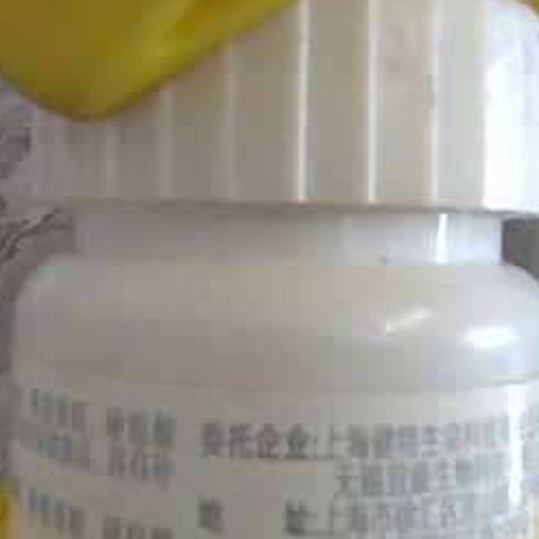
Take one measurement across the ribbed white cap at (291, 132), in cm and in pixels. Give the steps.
True span ≈ 1.2 cm
Edge pixels: (290, 204), (295, 3)
Span in the image = √((295 - 290)² + (204 - 3)²) = 201 px
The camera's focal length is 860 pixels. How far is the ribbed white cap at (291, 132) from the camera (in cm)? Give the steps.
Distance = focal length × true span / span in the image = 860 × 1.2 / 201 = 5.1 cm
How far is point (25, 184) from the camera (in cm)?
34.1
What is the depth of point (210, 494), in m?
0.050
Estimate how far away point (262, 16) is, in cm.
5.1
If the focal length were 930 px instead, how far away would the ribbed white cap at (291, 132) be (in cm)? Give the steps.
Distance = focal length × true span / span in the image = 930 × 1.2 / 201 = 5.6 cm
